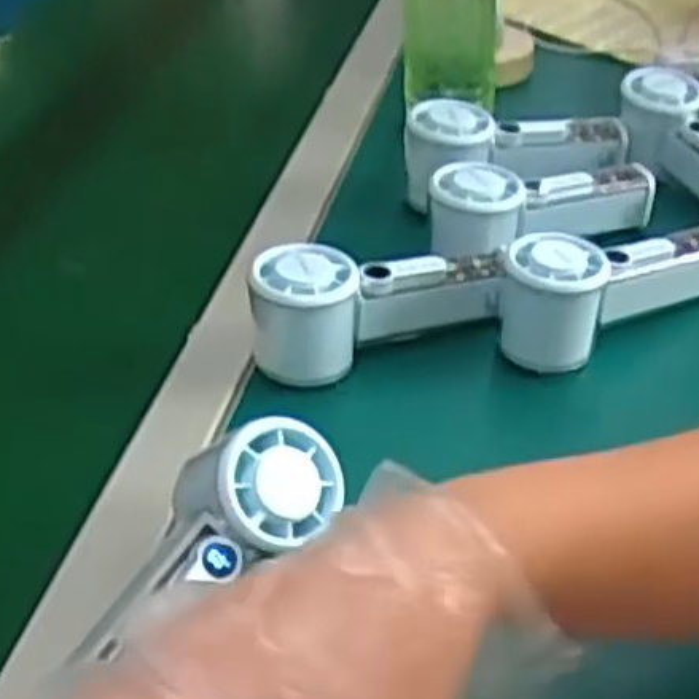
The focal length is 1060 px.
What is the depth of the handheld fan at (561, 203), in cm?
65.1
